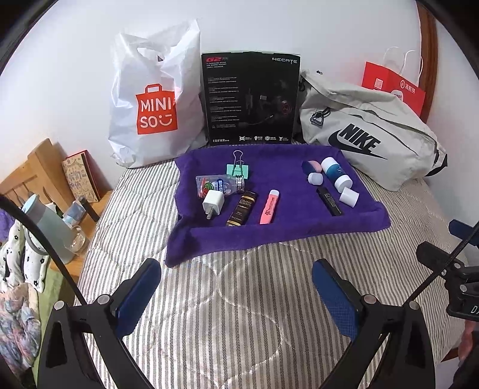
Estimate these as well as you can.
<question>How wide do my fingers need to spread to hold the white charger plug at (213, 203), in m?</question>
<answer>0.030 m</answer>
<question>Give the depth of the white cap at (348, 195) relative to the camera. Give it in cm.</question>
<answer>28.5 cm</answer>
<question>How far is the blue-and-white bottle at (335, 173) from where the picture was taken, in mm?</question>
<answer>316 mm</answer>
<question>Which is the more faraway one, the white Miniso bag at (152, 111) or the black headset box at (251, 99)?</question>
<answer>the black headset box</answer>
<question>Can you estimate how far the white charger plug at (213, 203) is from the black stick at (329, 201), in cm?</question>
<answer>19.8 cm</answer>
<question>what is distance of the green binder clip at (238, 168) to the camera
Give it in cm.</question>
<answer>34.4 cm</answer>
